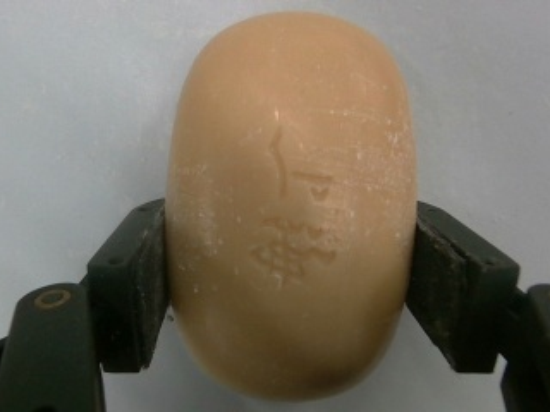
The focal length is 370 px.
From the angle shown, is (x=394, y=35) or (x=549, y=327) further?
(x=394, y=35)

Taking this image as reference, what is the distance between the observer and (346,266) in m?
0.066

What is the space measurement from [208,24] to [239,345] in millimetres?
81

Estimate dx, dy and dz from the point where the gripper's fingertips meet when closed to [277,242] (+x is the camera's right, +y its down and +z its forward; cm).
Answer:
(-0.2, -0.2, -4.8)

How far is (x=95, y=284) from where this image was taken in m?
0.063

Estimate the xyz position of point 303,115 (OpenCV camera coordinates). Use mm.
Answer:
(5, -15, 63)

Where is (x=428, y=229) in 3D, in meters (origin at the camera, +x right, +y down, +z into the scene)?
(0.032, 0.005, 0.080)

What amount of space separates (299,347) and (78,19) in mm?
100

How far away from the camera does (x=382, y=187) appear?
66mm

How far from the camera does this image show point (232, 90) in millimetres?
63

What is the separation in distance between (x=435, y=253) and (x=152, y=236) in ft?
0.185

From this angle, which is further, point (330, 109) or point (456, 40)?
point (456, 40)

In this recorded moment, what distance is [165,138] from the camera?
0.326 feet

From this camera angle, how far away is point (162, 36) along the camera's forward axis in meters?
0.098

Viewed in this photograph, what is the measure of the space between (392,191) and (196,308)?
43mm

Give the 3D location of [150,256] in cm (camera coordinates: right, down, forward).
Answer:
(-2.4, 1.0, 7.2)

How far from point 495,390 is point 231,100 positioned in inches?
3.63

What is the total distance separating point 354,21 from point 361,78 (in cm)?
4.3

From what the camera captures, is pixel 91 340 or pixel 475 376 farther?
pixel 475 376

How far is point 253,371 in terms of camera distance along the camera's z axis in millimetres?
72

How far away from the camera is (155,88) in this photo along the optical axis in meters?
0.099

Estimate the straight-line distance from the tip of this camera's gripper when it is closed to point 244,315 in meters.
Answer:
0.047

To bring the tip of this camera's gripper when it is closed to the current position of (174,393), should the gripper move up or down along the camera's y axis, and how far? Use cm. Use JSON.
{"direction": "down", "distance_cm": 4.5}

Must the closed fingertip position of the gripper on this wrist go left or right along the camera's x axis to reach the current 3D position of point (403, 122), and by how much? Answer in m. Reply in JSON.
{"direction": "right", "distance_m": 0.021}

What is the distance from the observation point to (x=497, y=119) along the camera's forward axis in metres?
0.102
